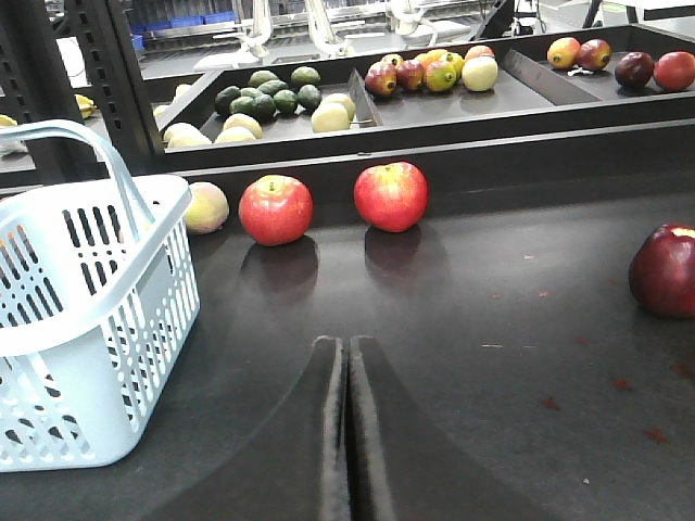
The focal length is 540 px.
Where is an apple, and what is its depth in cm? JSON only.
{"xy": [276, 205], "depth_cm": 68.5}
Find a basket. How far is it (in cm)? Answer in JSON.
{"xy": [100, 303], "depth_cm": 35.6}
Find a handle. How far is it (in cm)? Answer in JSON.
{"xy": [51, 127], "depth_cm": 38.8}
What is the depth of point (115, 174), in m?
0.405
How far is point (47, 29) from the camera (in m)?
0.804
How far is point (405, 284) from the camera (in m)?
0.612
